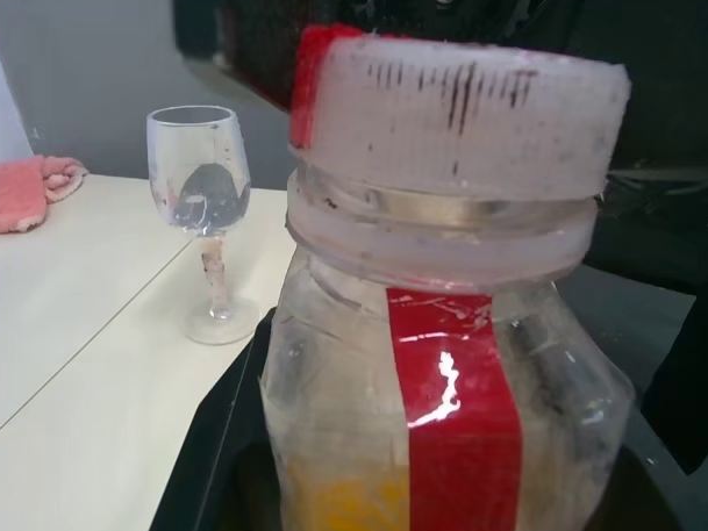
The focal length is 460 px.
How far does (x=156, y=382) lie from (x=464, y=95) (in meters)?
0.34

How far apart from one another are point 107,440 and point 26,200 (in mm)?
430

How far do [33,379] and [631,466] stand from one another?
0.40m

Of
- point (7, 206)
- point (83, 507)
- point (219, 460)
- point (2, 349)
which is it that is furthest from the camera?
point (7, 206)

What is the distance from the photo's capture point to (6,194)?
586 millimetres

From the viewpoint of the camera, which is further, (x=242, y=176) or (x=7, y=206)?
(x=7, y=206)

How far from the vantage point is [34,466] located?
0.912 ft

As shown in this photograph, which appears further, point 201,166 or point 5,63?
point 5,63

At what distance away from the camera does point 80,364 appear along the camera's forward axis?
35.5 cm

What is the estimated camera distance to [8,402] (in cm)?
32.1

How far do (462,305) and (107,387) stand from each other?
345 mm

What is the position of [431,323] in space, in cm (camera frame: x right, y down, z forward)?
(1.0, 0.8, 6.0)

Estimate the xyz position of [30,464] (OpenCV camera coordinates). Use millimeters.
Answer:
(-196, 121, 280)

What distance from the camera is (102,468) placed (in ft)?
0.91

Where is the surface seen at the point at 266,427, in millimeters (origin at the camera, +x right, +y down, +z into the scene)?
(-12, 22, 62)

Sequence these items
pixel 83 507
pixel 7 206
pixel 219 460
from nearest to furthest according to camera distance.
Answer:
pixel 219 460 < pixel 83 507 < pixel 7 206

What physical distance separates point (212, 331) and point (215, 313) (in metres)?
0.02

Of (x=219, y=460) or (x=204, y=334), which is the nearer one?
(x=219, y=460)

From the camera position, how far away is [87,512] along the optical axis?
0.829 feet

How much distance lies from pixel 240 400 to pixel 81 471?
27.6cm

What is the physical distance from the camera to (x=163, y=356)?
363 mm

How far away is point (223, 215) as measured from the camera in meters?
0.33

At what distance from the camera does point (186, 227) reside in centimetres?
33.0
